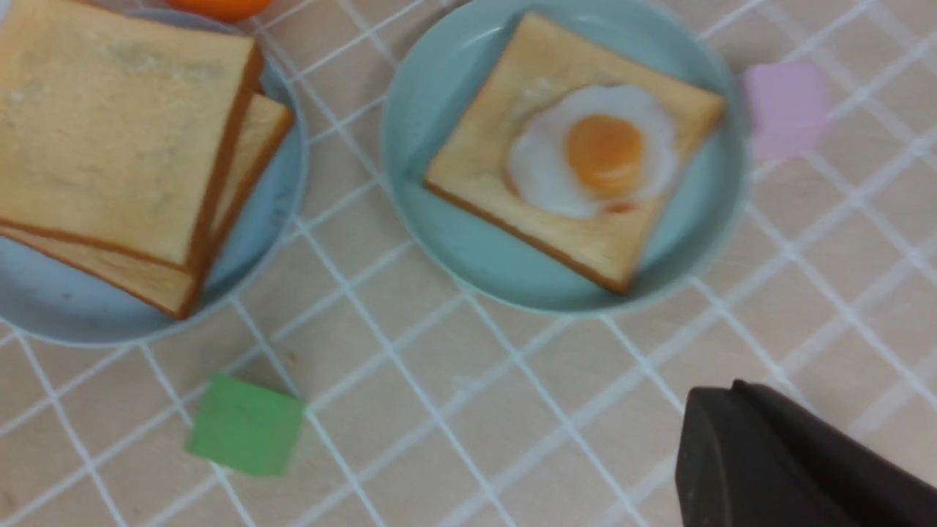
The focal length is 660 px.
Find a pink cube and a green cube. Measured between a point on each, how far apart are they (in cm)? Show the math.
Pink cube: pixel (785, 88), depth ≈ 33.0 cm
Green cube: pixel (249, 421), depth ≈ 28.5 cm
Offset across the image ≈ 29.6 cm
Depth offset = 33.0 - 28.5 = 4.5 cm
Distance = √(offset across the image² + depth offset²) = √(29.6² + 4.5²) = 29.9 cm
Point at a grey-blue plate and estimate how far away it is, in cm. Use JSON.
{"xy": [454, 55], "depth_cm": 37.4}
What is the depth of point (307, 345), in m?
0.330
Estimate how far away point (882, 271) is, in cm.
33.2
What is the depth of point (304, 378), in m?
0.325
